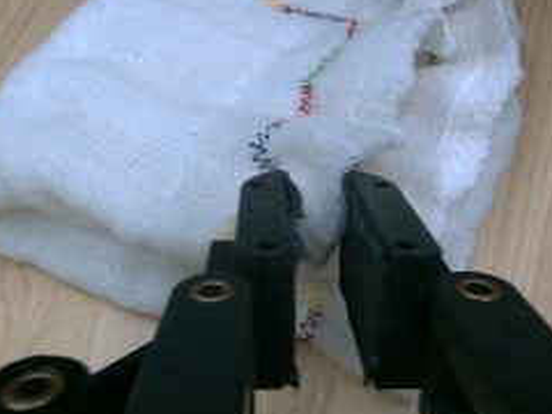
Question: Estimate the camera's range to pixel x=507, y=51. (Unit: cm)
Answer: 12 centimeters

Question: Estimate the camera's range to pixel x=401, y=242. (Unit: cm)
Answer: 8 centimeters

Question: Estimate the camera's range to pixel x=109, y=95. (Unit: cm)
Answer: 14 centimeters

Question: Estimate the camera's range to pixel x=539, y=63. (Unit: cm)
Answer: 17 centimeters

